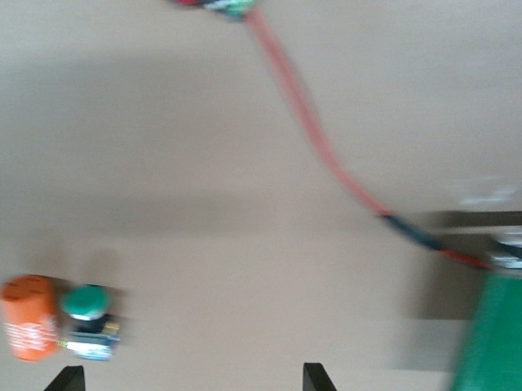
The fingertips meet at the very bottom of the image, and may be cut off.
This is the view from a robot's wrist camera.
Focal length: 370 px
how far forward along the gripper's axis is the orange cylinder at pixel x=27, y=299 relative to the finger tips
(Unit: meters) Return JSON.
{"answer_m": 0.184}
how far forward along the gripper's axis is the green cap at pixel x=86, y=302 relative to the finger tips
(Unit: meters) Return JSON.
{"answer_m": 0.194}
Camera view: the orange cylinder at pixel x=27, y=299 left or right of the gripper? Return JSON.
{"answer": "left"}
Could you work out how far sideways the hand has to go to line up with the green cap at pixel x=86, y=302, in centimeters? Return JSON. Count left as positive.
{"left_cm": 12.0}
